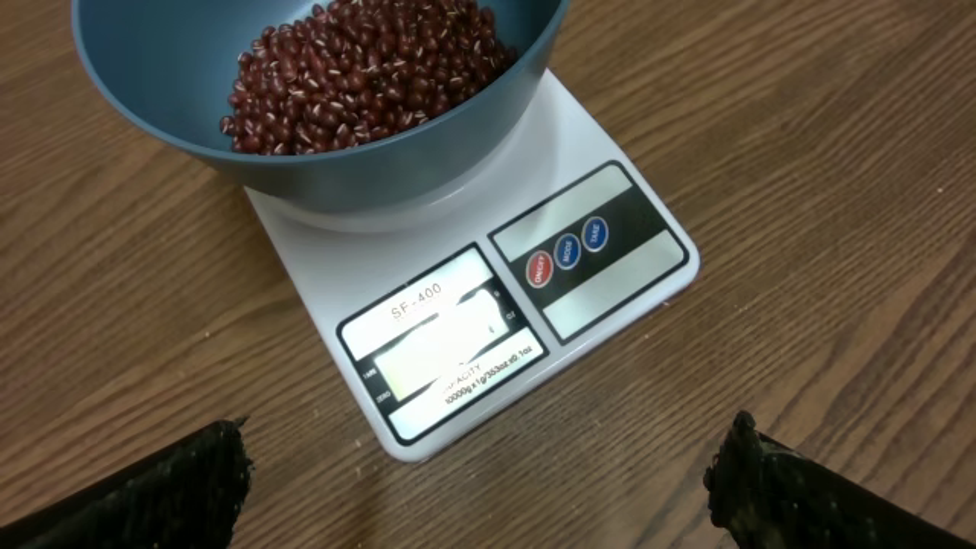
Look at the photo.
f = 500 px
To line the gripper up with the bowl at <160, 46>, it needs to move 125 mm left.
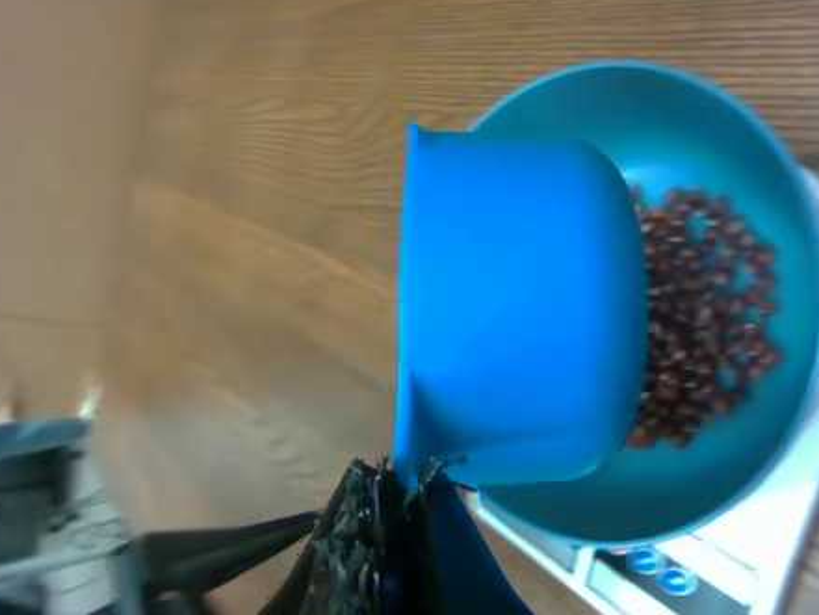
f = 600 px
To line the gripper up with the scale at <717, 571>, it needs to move 122 mm right.
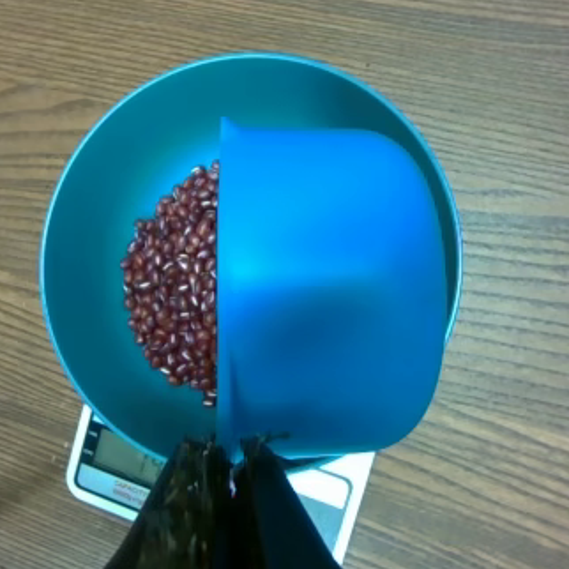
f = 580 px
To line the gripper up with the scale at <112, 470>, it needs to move 69 mm left.
